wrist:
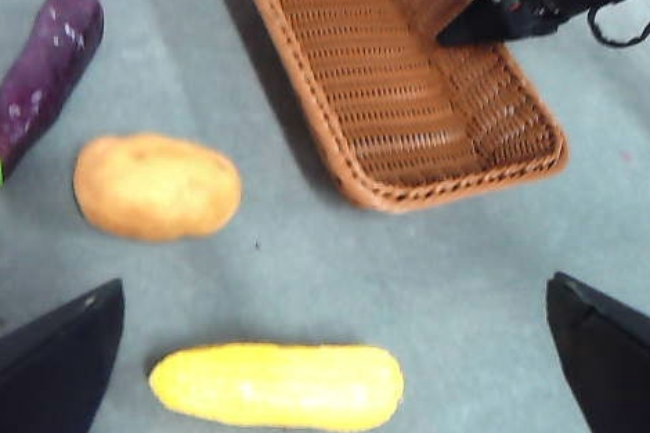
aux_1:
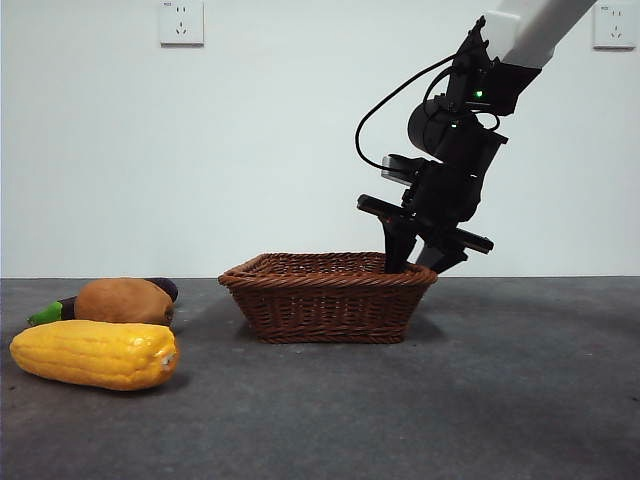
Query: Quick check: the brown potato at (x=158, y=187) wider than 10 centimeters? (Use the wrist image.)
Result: no
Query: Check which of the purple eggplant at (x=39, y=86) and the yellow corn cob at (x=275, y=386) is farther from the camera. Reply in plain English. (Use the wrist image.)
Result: Comparing the yellow corn cob at (x=275, y=386) and the purple eggplant at (x=39, y=86), the more distant object is the purple eggplant.
